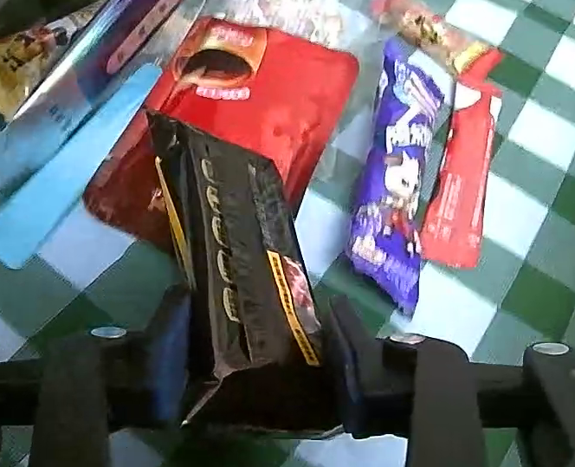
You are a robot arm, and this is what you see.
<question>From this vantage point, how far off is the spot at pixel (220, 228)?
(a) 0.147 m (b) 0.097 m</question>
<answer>a</answer>
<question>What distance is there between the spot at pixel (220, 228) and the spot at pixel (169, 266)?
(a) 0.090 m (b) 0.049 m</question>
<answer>a</answer>
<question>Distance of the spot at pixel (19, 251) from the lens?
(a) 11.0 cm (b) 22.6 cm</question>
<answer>b</answer>
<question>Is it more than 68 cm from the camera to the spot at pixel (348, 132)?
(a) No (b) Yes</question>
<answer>a</answer>
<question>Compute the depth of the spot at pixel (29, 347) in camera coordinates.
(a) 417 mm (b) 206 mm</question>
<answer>b</answer>
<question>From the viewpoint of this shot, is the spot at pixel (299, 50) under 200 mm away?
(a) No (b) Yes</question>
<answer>a</answer>
